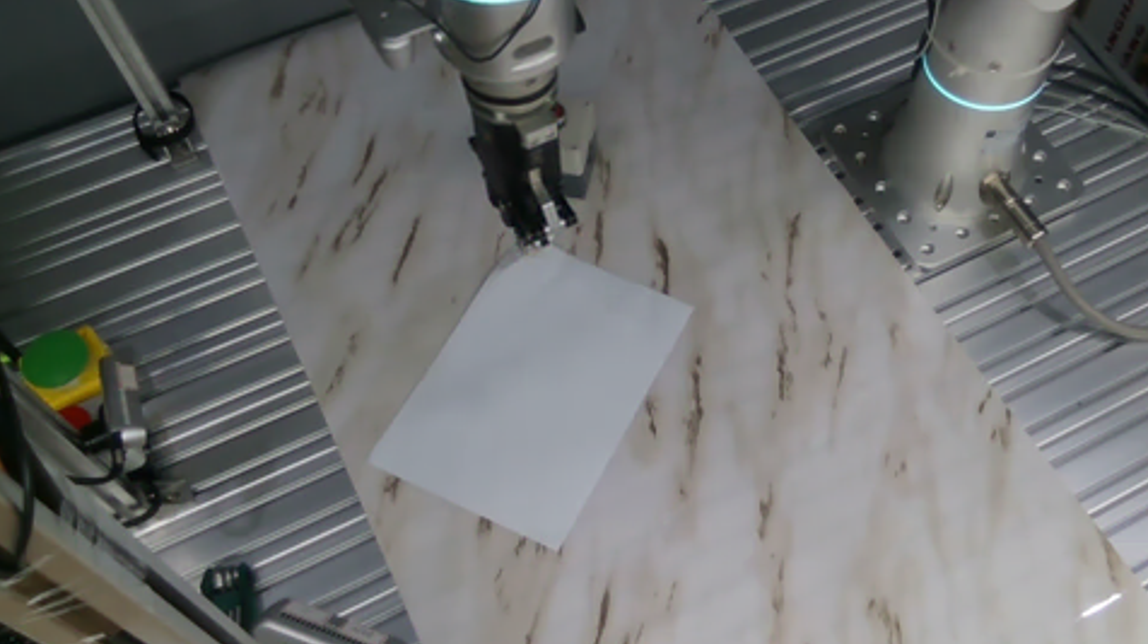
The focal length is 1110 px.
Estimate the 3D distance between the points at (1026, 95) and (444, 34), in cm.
60.4
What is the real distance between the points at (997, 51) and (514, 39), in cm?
50.3
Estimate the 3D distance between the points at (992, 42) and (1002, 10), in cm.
3.7
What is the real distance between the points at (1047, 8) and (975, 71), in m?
0.093
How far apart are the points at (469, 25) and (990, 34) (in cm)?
51.5
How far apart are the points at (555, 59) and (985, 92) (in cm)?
49.1
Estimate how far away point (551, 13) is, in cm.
71.5
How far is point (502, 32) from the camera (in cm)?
70.8
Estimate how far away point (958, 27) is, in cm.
102.5
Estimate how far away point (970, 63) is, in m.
1.045
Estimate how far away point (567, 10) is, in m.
0.733
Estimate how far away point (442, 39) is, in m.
0.733
